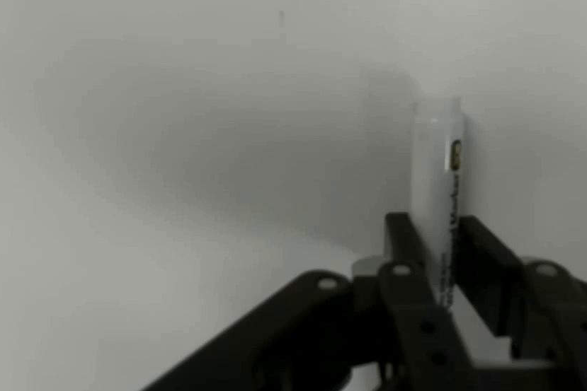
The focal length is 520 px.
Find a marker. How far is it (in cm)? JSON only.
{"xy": [437, 144], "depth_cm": 15.8}
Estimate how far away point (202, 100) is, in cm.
17.6
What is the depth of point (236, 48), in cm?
17.1
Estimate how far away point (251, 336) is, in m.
0.102
